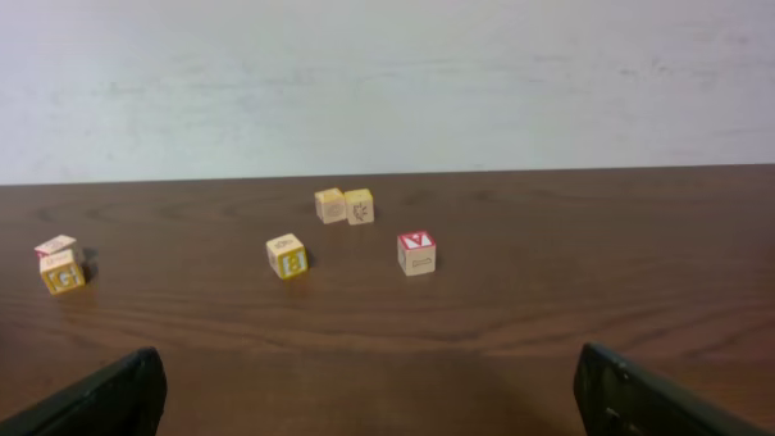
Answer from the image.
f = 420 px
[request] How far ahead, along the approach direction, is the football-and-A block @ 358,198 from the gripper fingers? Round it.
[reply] 38cm
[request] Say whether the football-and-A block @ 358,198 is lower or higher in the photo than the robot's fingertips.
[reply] higher
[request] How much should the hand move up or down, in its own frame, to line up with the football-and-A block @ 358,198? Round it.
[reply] 10cm down
